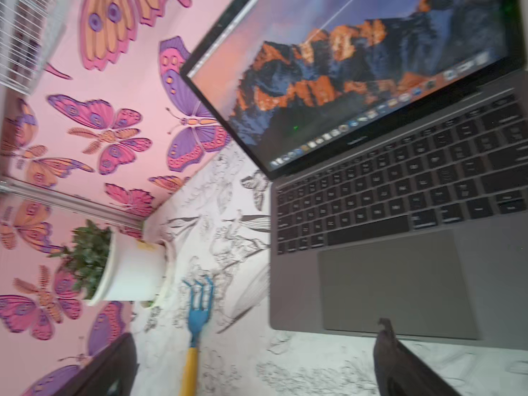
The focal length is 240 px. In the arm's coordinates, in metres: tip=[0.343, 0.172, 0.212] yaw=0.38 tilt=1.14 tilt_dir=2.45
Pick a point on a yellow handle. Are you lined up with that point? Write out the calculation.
Yellow handle: at (189, 386)
Where the gripper would land, going straight down: (412, 343)
Offset right in the picture: about -0.352 m
Offset up in the picture: about -0.068 m
Picture right, in the arm's axes = (cos(yaw), sin(yaw)) = (cos(0.38), sin(0.38)) = (0.929, 0.371)
Picture up, in the arm's axes = (-sin(yaw), cos(yaw)) = (-0.371, 0.929)
Move = offset right * picture right + offset up * picture up = -0.352 * (0.929, 0.371) + (-0.068) * (-0.371, 0.929) = (-0.302, -0.194) m
Target = tip + move = (0.343, 0.172) + (-0.302, -0.194) = (0.041, -0.022) m
Length of the move = sqrt((-0.302)^2 + (-0.194)^2) = 0.359 m
Lined up (within 0.02 m)? 0.359 >= 0.02, so no
